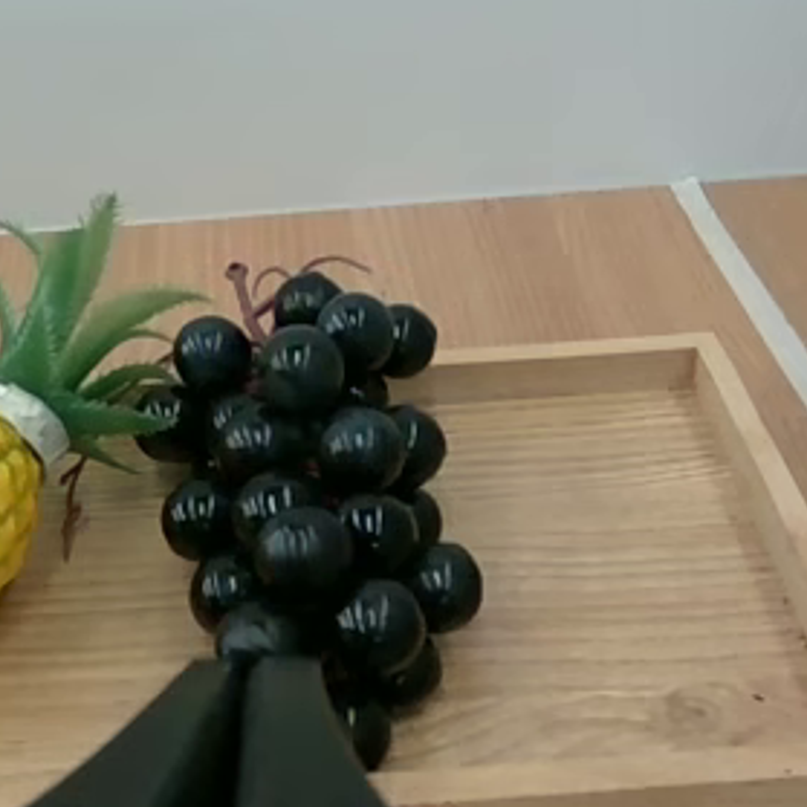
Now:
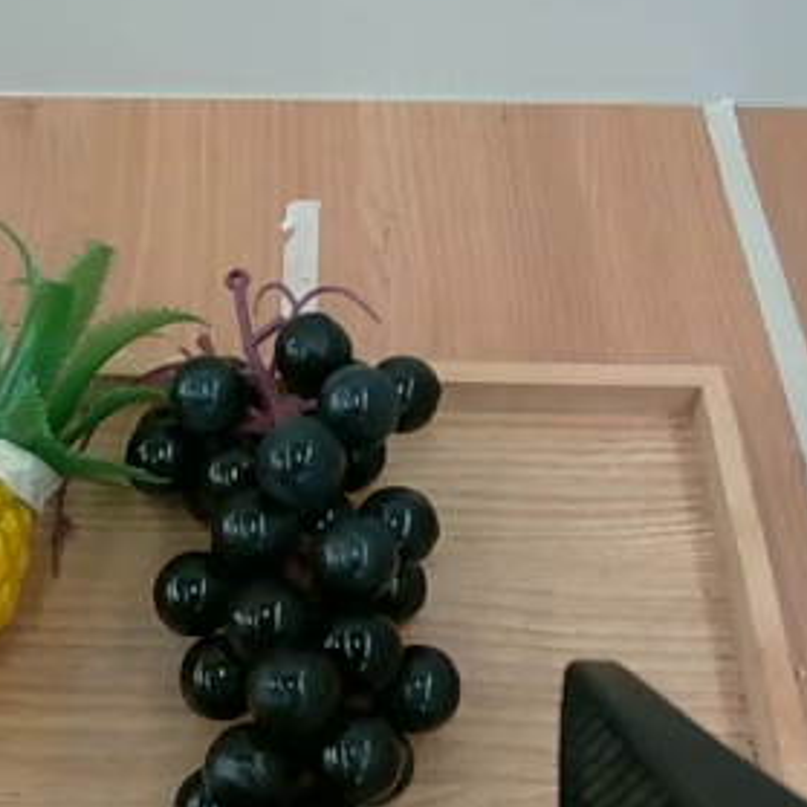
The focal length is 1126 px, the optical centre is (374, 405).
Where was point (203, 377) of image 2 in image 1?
[206, 331]
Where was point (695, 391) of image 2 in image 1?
[691, 354]
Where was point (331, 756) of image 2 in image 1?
[346, 620]
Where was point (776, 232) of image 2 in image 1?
[754, 263]
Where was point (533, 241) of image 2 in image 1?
[523, 288]
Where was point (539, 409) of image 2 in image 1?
[541, 392]
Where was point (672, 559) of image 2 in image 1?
[692, 497]
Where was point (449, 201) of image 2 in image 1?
[440, 267]
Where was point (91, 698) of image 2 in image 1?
[99, 655]
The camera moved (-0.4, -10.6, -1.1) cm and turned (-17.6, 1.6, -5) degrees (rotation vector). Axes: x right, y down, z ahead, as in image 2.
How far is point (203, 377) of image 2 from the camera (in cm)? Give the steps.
Match in image 1: (206, 331)
Lens distortion: small
With the camera's turn undone = (206, 331) rotated by (17.6, -1.6, 5) degrees = (184, -54)
Disparity in y = -54 - 377 = -431 px
Pixels from centre = -54 - 405 = -459 px
Depth = (focal length × move down - pixels from centre × move ahead) / disparity = (1126 × (-10.6) - (-459) × (-1.1)) / (-431) = (-11935.6 - 504.9) / (-431) = -12440.5 / (-431) = 28.9 cm
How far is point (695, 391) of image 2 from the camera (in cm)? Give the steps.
Match in image 1: (691, 354)
Lens distortion: small
With the camera's turn undone = (691, 354) rotated by (17.6, -1.6, 5) degrees = (694, 22)
Disparity in y = 22 - 391 = -369 px
Pixels from centre = 22 - 405 = -383 px
Depth = (focal length × move down - pixels from centre × move ahead) / disparity = (1126 × (-10.6) - (-383) × (-1.1)) / (-369) = (-11935.6 - 421.3) / (-369) = -12356.9 / (-369) = 33.5 cm
